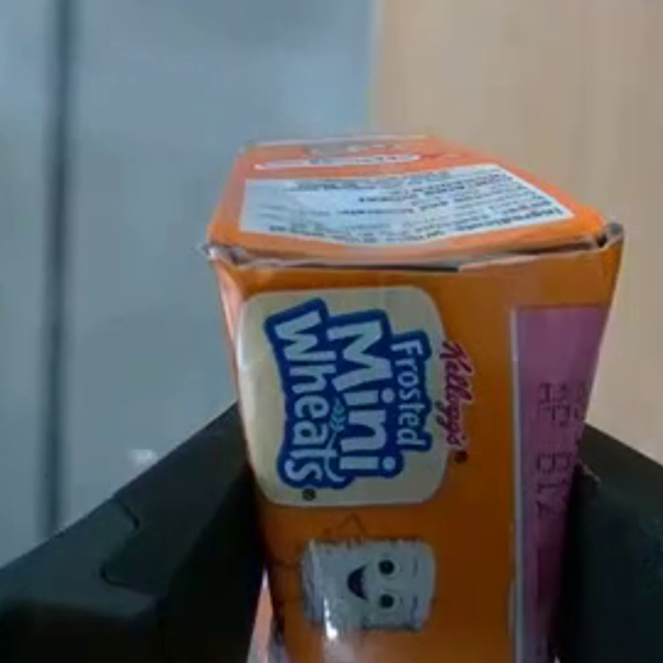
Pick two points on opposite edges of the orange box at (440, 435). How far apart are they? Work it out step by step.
Physical size ≈ 3.3 cm
Edge pixels: (246, 435), (575, 435)
Size in the image = 575 − 246 = 329 px
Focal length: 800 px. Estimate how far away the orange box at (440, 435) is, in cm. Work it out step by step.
Depth = focal length × physical size / size in the image = 800 × 3.3 / 329 = 8.0 cm
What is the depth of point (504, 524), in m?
0.080
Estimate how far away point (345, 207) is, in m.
0.091
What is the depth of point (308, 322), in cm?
7.6
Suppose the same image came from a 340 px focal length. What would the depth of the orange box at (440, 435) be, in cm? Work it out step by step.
Depth = focal length × physical size / size in the image = 340 × 3.3 / 329 = 3.4 cm
